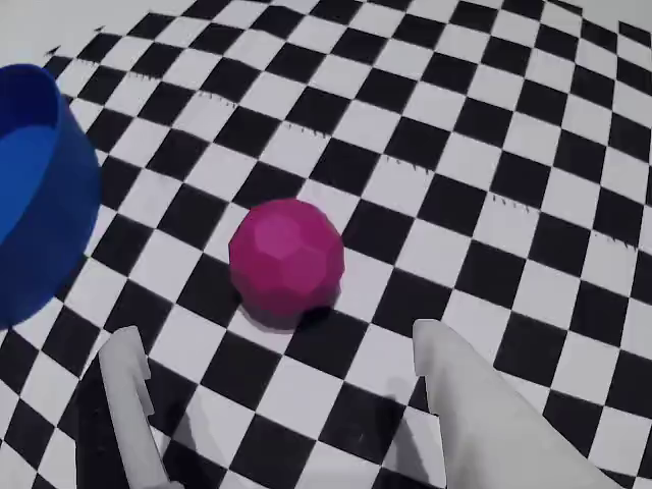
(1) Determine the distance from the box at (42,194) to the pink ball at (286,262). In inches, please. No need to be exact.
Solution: Just about 3 inches.
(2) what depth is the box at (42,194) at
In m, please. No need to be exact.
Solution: It's about 0.15 metres away.
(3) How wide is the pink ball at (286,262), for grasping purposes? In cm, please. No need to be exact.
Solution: Probably around 3 centimetres.
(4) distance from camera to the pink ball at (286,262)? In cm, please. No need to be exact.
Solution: Roughly 15 centimetres.
